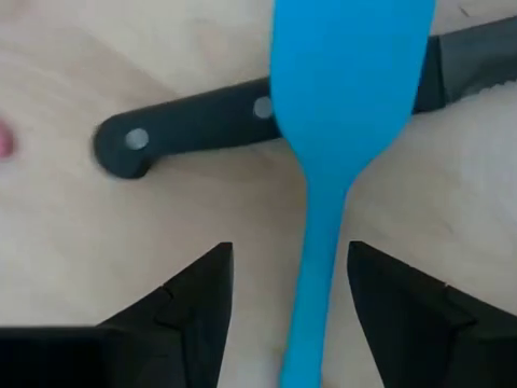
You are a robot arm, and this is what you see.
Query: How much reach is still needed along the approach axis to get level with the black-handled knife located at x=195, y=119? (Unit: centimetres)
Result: The black-handled knife located at x=195, y=119 is 1.6 cm ahead.
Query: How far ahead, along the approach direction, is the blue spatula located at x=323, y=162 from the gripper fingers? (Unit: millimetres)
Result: Roughly 7 mm ahead of the tips.
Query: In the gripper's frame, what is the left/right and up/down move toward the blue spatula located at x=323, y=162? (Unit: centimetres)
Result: You'd move 1.0 cm right and 2.8 cm up.
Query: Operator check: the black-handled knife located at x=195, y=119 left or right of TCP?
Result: Left.
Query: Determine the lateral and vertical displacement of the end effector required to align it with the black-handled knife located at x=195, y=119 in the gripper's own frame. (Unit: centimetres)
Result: Go 3.0 cm left and 4.0 cm up.
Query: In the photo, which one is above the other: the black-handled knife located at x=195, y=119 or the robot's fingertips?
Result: The black-handled knife located at x=195, y=119 appears above the robot's fingertips in the photo.
